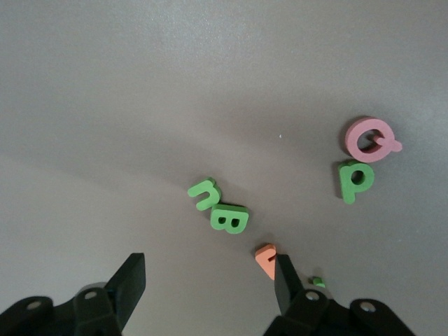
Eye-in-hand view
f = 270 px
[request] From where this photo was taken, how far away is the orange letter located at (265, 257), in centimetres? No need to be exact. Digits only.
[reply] 25
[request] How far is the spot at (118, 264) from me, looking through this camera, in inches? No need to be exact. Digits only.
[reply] 11
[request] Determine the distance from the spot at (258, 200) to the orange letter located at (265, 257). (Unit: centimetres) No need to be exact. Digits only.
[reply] 5
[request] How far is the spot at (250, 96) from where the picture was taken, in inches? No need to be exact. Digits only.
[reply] 8
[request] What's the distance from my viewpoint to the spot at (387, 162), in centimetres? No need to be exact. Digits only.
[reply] 21
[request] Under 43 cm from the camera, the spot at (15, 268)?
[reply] yes
